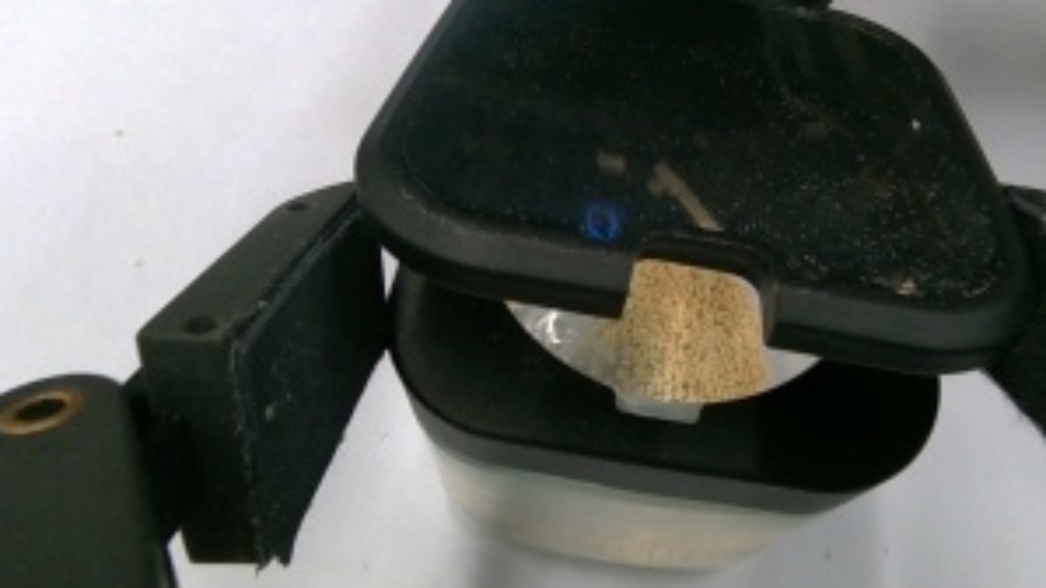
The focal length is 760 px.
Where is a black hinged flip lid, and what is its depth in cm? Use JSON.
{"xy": [631, 117], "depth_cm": 8.9}
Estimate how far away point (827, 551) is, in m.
0.17
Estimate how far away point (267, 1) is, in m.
0.23
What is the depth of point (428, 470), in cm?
16.7
